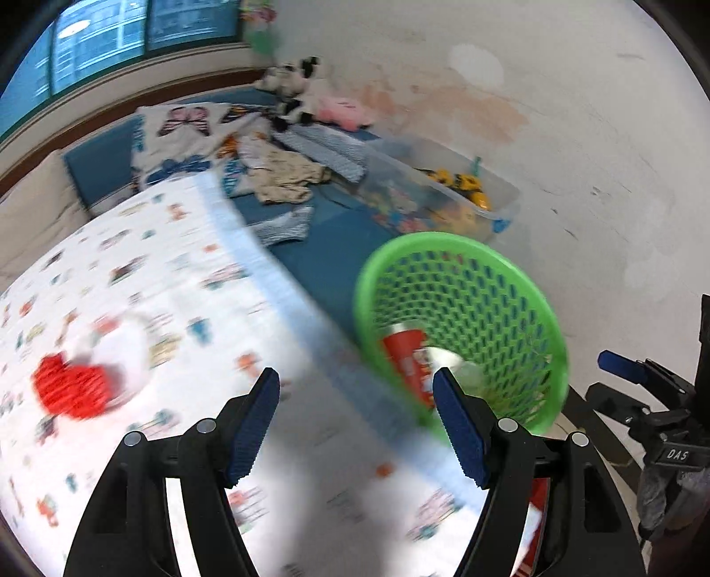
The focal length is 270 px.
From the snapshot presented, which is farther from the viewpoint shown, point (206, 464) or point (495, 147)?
point (495, 147)

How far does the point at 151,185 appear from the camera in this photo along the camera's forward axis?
717 mm

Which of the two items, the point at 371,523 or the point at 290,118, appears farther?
the point at 290,118

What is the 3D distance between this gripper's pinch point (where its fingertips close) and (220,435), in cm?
7.6

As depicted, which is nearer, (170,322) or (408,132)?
(170,322)

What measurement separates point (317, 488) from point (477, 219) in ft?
2.153

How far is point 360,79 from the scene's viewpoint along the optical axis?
0.850 meters

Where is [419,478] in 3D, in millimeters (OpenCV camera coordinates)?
(48, 130, 167)

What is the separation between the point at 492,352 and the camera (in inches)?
15.21

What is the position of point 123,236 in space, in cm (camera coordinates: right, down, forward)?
(-32.3, -9.2, 27.3)

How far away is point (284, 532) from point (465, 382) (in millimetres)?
360

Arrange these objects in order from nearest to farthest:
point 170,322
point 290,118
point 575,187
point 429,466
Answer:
point 429,466, point 170,322, point 575,187, point 290,118

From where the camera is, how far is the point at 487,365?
392 millimetres

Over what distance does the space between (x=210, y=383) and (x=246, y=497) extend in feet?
0.305

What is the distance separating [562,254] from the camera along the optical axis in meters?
0.674

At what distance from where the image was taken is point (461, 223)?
25.20 inches

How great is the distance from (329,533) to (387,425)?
9.4 cm

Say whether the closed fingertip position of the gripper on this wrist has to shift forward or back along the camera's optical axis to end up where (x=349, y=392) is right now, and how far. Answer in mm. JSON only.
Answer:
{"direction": "forward", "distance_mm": 74}

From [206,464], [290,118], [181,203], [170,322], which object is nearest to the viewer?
[206,464]

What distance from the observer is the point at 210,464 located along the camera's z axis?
0.052 m

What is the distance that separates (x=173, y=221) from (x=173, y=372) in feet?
0.737

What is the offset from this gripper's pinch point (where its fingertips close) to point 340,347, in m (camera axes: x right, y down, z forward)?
(-0.011, 0.003, 0.097)

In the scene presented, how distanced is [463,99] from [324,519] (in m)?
1.021

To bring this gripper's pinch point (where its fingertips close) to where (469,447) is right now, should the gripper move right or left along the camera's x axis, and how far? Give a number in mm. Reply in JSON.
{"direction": "right", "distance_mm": 37}

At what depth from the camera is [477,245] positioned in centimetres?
34.1

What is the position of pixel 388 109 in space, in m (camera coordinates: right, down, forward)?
(0.135, -0.747, 0.864)

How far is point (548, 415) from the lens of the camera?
0.674 ft
